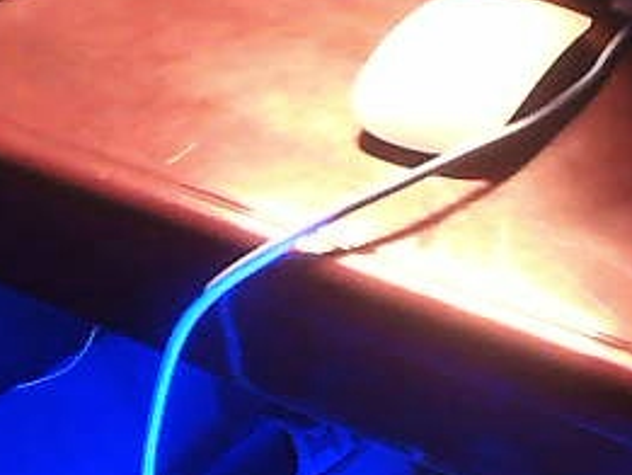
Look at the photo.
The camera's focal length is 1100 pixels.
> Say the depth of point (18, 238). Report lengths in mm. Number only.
382
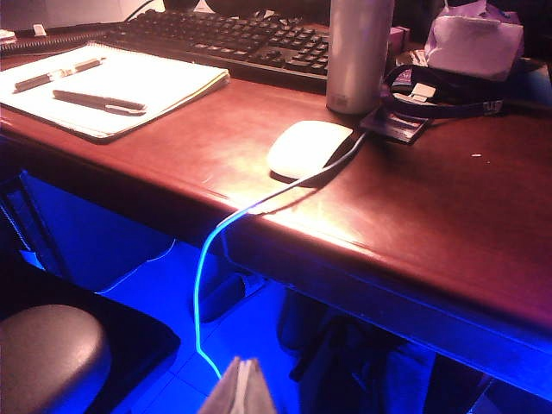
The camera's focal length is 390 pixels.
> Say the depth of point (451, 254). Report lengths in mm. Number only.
276
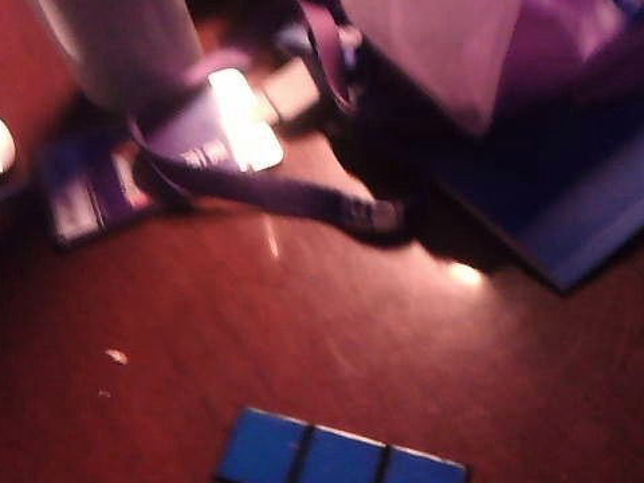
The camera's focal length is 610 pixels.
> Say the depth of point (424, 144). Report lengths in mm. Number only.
251
